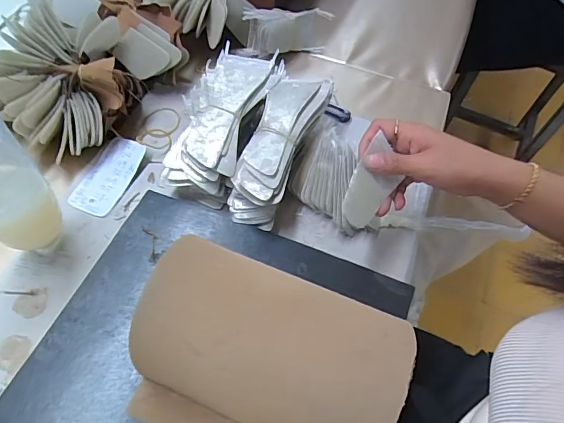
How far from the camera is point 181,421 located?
354 mm

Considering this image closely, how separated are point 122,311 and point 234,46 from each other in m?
0.42

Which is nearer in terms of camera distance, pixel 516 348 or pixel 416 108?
pixel 516 348

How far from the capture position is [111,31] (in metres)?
0.52

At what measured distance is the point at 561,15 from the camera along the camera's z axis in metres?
0.94

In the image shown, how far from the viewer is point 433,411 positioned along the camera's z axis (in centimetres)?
42.9

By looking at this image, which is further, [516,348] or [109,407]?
[109,407]

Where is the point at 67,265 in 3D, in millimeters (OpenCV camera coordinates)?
(-224, 56, 453)

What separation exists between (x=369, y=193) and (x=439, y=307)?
37.53 inches

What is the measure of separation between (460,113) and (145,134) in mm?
1184

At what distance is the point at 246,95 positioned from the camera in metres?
0.50

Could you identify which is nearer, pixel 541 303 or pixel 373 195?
pixel 373 195

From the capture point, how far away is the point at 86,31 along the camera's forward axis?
52.5 centimetres

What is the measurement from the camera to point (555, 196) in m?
0.39

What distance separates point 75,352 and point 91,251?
112mm

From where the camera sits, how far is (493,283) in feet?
3.98

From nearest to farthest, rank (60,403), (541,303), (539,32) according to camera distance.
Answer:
(60,403), (539,32), (541,303)

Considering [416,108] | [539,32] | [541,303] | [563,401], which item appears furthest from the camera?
[541,303]

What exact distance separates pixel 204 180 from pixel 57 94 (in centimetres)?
20.7

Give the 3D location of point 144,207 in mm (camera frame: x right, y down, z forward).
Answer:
(-148, -5, 469)

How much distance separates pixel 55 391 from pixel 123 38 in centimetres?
40.4

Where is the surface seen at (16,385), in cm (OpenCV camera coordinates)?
(-22.7, 14.9, 37.2)

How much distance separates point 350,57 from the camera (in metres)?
0.66
